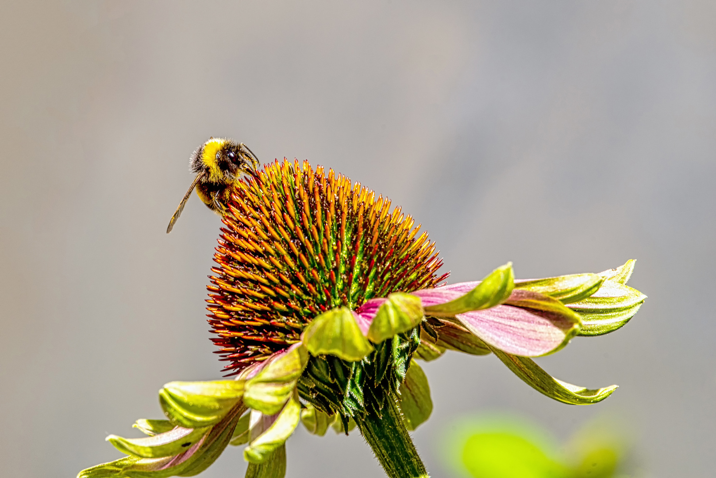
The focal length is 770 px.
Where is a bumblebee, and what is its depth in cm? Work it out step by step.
Location: (217, 173)
Edges: (167, 233), (242, 143)
Size in pixels = √((242 − 167)² + (233 − 143)²) = 117 px
Real size ≈ 1.8 cm
Distance = focal length × real size ÷ size in pixels = 770 × 1.8 ÷ 117 = 11.8 cm
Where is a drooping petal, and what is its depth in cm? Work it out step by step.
Location: (552, 383)
Edges: (490, 347), (601, 400)
Size in pixels = √((601 − 490)² + (400 − 347)²) = 123 px
Real size ≈ 1.5 cm
Distance = focal length × real size ÷ size in pixels = 770 × 1.5 ÷ 123 = 9.4 cm
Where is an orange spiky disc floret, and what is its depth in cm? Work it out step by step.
Location: (306, 257)
Edges: (209, 300), (409, 216)
Size in pixels = √((409 − 209)² + (300 − 216)²) = 217 px
Real size ≈ 2.8 cm
Distance = focal length × real size ÷ size in pixels = 770 × 2.8 ÷ 217 = 9.9 cm
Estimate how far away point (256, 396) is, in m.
0.076
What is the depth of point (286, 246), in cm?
10.0
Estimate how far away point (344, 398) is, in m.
0.089
